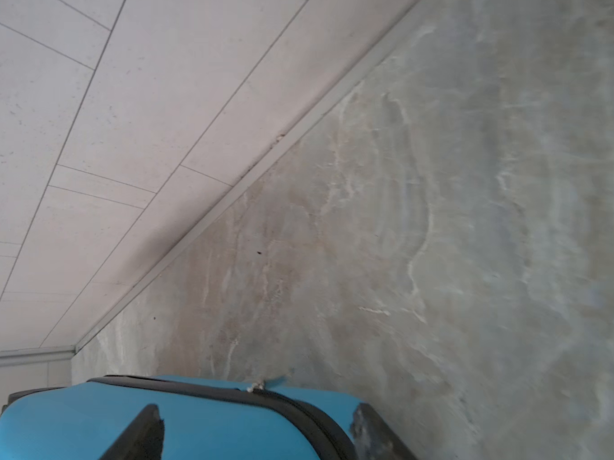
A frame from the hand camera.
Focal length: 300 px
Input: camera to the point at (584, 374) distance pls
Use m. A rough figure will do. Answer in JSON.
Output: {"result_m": 0.20}
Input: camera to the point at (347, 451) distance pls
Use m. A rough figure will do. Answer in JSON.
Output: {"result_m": 0.17}
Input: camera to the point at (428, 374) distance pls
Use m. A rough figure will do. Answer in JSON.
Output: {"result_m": 0.24}
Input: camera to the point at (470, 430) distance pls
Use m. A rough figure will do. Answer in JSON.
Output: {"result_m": 0.22}
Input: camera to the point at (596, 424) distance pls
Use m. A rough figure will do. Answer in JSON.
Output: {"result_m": 0.20}
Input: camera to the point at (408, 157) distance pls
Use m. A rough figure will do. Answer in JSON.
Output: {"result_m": 0.28}
